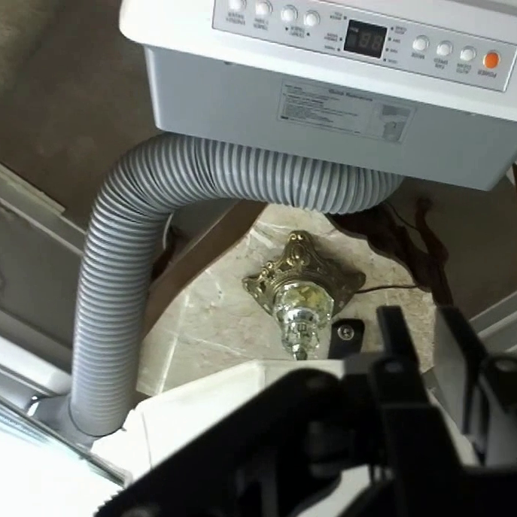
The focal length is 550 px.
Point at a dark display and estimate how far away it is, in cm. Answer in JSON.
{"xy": [366, 34], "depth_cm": 56.5}
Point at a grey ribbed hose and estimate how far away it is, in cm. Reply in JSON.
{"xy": [179, 170], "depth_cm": 91.1}
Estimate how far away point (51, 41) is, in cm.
135.0
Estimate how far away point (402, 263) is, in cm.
109.4
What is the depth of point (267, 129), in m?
0.66
